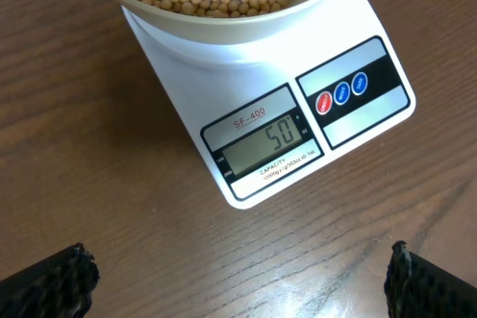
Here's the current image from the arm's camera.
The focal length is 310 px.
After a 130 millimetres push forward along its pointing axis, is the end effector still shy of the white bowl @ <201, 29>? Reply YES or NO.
NO.

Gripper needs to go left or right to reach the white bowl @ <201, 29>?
The answer is left.

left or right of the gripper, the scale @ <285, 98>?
Right for the scale @ <285, 98>.

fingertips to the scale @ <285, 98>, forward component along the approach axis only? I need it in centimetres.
Around 13.9 centimetres forward.

